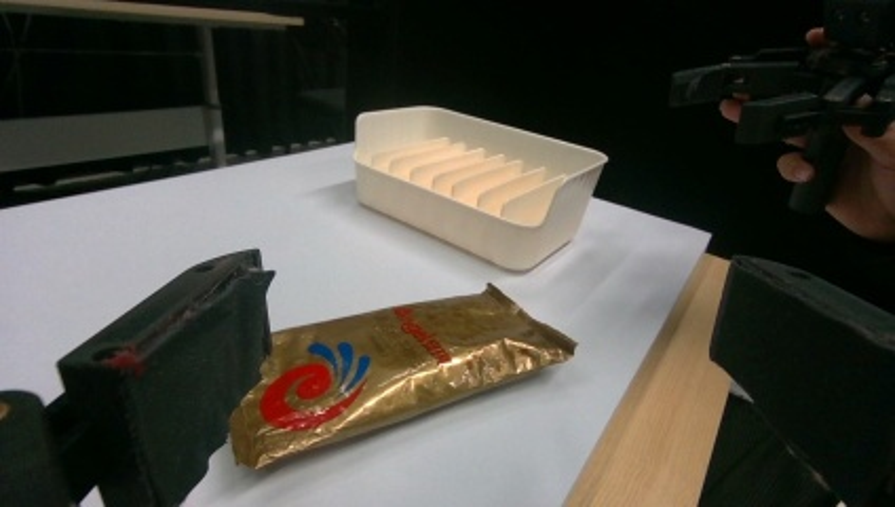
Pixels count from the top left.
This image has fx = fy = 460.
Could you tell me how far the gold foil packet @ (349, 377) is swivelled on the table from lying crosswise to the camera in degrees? 31
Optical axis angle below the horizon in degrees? 27
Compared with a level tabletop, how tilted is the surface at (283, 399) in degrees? 1
